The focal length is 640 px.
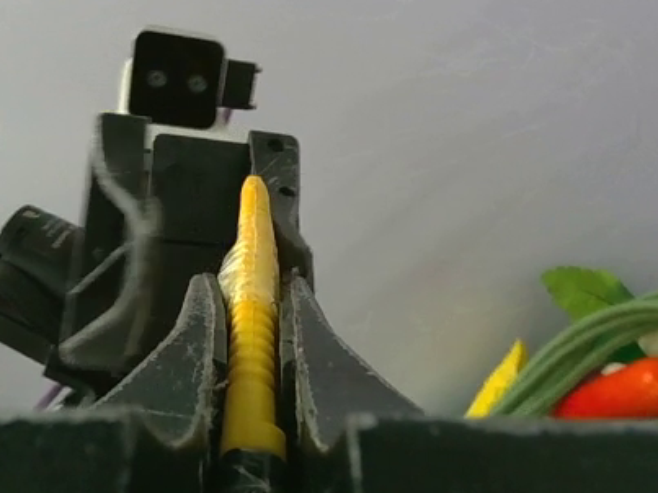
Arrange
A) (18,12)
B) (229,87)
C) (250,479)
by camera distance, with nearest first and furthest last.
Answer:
(250,479) < (229,87) < (18,12)

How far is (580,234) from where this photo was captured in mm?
702

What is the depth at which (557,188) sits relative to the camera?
26.97 inches

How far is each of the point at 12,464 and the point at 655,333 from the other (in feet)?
2.129

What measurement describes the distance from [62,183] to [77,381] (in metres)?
0.384

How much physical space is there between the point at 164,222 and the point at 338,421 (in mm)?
183

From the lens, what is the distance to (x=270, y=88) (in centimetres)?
63.0

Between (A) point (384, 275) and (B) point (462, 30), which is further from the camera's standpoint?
(A) point (384, 275)

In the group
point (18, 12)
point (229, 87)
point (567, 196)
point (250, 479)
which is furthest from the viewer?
point (567, 196)

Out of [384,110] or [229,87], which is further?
[384,110]

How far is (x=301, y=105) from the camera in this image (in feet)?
2.094

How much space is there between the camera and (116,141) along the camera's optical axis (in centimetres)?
23.7

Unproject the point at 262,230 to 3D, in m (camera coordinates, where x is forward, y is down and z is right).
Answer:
(0.148, -0.004, -0.016)

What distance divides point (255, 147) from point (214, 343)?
0.548ft

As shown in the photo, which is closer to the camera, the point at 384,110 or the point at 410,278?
the point at 384,110

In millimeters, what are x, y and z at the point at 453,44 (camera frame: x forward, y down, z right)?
(631, -198, 121)

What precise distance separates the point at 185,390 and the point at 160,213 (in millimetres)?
170

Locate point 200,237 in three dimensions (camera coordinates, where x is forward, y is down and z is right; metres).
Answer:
(0.244, -0.004, -0.050)

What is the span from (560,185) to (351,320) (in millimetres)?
262

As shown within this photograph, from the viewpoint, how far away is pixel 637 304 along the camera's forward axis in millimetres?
595

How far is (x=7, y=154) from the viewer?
0.628 m

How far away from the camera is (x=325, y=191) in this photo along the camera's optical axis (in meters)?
0.669

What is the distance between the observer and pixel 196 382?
0.284 ft
